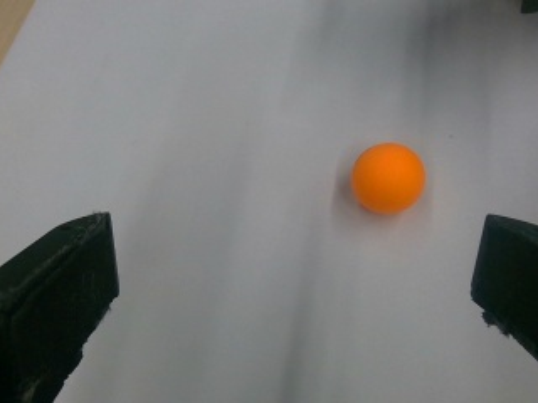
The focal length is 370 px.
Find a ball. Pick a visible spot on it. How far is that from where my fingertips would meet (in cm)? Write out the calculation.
Where the fingertips would meet: at (293, 225), depth ≈ 11.4 cm
Ball: at (387, 177), depth ≈ 19.2 cm
Ahead = object depth - fingertip depth = 19.2 - 11.4 = 7.8 cm
Right of the fingertips ≈ 5.6 cm
Down from the fingertips ≈ -2.0 cm
Straight-line distance = sqrt(ahead^2 + right^2 + down^2) = sqrt(7.8^2 + 5.6^2 + (-2.0)^2) = 9.8 cm
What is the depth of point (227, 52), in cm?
29.1
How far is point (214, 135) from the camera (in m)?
0.27
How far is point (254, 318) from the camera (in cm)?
21.4
